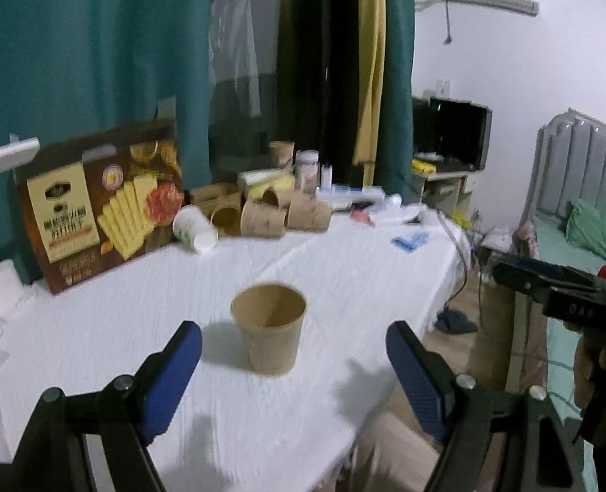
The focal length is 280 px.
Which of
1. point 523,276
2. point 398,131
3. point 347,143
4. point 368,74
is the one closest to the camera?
point 523,276

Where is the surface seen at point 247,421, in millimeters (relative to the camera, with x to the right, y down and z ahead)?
(-54, 174, 234)

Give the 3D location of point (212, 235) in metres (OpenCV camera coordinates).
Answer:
(-0.177, -0.022, 0.529)

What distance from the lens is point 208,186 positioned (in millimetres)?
707

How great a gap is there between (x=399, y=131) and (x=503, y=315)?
4.178ft

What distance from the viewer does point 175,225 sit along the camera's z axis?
0.531 m

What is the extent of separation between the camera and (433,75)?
1792 millimetres

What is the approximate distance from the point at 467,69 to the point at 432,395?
2449mm

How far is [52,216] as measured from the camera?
0.333m

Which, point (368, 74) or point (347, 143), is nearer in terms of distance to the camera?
point (368, 74)

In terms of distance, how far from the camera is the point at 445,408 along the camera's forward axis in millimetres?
64

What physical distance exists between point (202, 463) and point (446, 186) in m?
1.683

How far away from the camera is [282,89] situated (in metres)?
1.290

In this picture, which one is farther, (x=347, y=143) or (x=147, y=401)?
(x=347, y=143)

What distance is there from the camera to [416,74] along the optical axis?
6.134ft

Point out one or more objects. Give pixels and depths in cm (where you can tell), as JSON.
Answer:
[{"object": "cracker box", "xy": [101, 206], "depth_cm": 40.5}, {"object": "white tablecloth", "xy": [123, 330], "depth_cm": 32.3}, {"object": "brown paper cup", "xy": [270, 331], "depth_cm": 23.9}, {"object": "dark monitor", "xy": [451, 133], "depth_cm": 167.2}, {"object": "teal curtain", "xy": [69, 53]}, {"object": "white desk lamp", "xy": [2, 290]}]

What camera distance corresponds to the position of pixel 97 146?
0.366m

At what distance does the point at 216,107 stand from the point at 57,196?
1176 mm
